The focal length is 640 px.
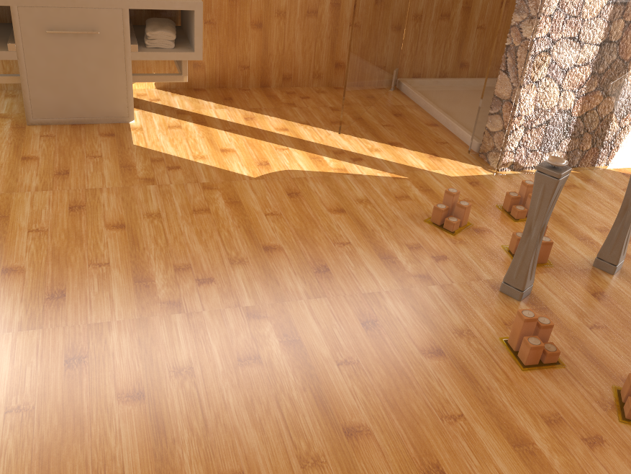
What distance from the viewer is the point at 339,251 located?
7.36ft

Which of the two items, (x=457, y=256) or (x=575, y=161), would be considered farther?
(x=575, y=161)

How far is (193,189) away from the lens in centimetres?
253

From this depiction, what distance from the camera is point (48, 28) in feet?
8.96

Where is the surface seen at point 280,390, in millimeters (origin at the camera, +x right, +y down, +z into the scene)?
(-91, 395, 1641)

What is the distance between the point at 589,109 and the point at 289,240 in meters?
1.58

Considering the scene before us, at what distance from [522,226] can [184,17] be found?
1947 millimetres

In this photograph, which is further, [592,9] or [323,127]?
[323,127]

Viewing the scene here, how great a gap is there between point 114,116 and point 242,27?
3.02 feet

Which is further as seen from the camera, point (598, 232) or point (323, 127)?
point (323, 127)

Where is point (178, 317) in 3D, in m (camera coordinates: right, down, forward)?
(-0.40, 0.23, 1.85)

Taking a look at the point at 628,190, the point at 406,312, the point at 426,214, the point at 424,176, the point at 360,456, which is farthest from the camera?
the point at 424,176

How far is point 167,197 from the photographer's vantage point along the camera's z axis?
8.06 ft

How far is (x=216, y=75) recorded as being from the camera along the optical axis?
357 centimetres

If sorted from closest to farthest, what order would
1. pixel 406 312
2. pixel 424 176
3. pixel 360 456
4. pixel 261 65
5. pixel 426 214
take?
pixel 360 456, pixel 406 312, pixel 426 214, pixel 424 176, pixel 261 65

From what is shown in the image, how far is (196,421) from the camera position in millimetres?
1528

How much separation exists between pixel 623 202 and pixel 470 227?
21.3 inches

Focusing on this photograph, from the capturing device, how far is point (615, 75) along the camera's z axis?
112 inches

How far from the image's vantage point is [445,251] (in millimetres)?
2311

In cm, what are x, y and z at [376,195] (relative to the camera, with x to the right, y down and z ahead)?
(25, -17, 264)

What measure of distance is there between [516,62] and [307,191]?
3.43ft

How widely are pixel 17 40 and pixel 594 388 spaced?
2586 millimetres

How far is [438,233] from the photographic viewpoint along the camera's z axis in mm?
2425
